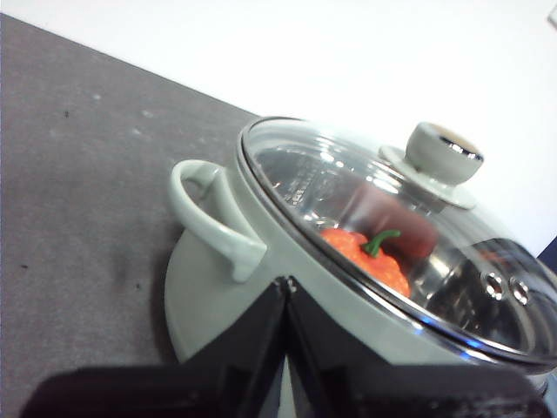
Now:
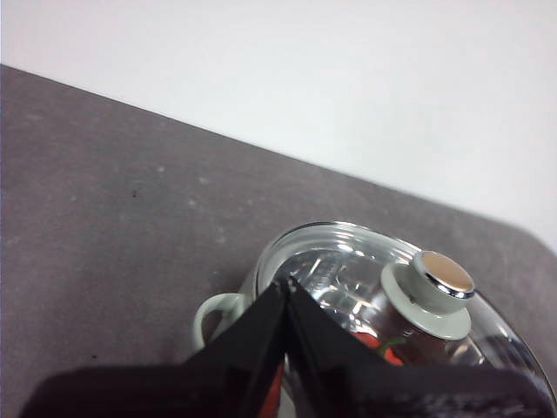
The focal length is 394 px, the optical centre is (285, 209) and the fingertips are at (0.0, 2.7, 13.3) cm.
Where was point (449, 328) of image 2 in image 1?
[457, 197]
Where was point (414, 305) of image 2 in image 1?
[421, 174]
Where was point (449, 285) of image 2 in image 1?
[461, 145]
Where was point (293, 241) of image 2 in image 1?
[267, 137]
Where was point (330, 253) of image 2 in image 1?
[308, 161]
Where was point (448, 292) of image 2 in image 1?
[462, 153]
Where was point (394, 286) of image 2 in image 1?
[396, 161]
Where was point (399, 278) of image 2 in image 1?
[400, 153]
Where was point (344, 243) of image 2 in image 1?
[321, 151]
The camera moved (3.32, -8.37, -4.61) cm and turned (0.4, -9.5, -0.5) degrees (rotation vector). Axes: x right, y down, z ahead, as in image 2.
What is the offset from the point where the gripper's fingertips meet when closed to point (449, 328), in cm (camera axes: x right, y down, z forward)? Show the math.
In image 1: (457, 197)
Lens distortion: small
With the camera's turn undone = (457, 197) rotated by (-0.4, 9.5, 0.5) degrees = (542, 201)
Shift in y = 201 − 328 = -127 px
Pixels from centre = 201 − 209 = -8 px
Depth = (focal length × move down − pixels from centre × move ahead) ÷ shift = (394 × (-8.37) − (-8) × (-4.61)) ÷ (-127) = (-3297.78 − 36.88) ÷ (-127) = -3334.66 ÷ (-127) = 26.3 cm
Right of the camera = (x − centre x) × depth ÷ focal length = (449 − 285) × 26.3 ÷ 394 = 10.9 cm
Down from the camera = (y − centre y) × depth ÷ focal length = (328 − 209) × 26.3 ÷ 394 = 7.9 cm
From the fingertips = (right, down, depth) − fingertips = (10.9, 7.9, 26.3) − (0.0, 2.7, 13.3) = (10.9, 5.2, 13.0) cm
Between the fingers? no
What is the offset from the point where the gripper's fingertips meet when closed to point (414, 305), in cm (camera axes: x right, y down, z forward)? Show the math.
In image 1: (421, 174)
Lens distortion: small
With the camera's turn undone = (421, 174) rotated by (-0.4, 9.5, 0.5) degrees = (500, 176)
Shift in y = 176 − 305 = -129 px
Pixels from centre = 176 − 209 = -33 px
Depth = (focal length × move down − pixels from centre × move ahead) ÷ shift = (394 × (-8.37) − (-33) × (-4.61)) ÷ (-129) = (-3297.78 − 152.13) ÷ (-129) = -3449.91 ÷ (-129) = 26.7 cm
Right of the camera = (x − centre x) × depth ÷ focal length = (414 − 285) × 26.7 ÷ 394 = 8.7 cm
Down from the camera = (y − centre y) × depth ÷ focal length = (305 − 209) × 26.7 ÷ 394 = 6.5 cm
From the fingertips = (right, down, depth) − fingertips = (8.7, 6.5, 26.7) − (0.0, 2.7, 13.3) = (8.7, 3.8, 13.4) cm
Between the fingers? no
